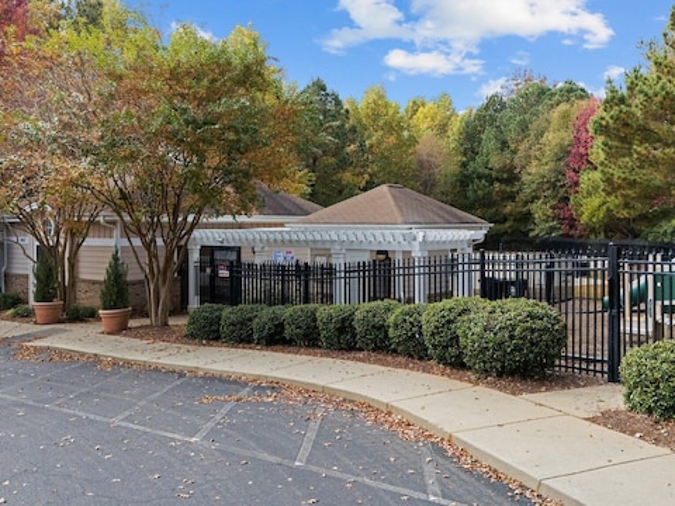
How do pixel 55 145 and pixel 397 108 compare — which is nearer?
pixel 55 145

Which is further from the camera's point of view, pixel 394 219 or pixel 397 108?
pixel 397 108

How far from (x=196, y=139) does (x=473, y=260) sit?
5702mm

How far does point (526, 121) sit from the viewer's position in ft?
137

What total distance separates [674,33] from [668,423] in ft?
66.8

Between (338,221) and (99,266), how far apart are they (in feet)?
22.7

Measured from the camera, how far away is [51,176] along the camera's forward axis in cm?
1229

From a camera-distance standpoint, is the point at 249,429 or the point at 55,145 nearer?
the point at 249,429

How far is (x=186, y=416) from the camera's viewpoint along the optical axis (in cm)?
781

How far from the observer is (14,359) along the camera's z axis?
12.4m

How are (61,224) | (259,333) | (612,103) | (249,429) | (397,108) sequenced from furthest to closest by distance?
(397,108)
(612,103)
(61,224)
(259,333)
(249,429)

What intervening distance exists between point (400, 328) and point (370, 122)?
34898 millimetres

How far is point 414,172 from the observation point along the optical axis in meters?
42.5

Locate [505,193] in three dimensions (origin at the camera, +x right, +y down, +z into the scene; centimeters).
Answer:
(1072, -381, 4159)

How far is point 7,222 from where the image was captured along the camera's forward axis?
69.7 ft

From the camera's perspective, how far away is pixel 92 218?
16.7 metres

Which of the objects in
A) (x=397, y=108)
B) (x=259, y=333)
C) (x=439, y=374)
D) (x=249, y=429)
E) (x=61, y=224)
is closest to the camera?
(x=249, y=429)

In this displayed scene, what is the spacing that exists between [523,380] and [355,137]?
31289mm

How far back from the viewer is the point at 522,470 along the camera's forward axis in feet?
17.7

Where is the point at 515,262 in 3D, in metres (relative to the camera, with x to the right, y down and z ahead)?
(2.57, 0.13, 9.42)

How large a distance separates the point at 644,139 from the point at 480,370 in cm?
1507

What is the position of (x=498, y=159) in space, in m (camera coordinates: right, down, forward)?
(10.11, -5.87, 40.95)

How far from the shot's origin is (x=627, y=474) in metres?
5.22
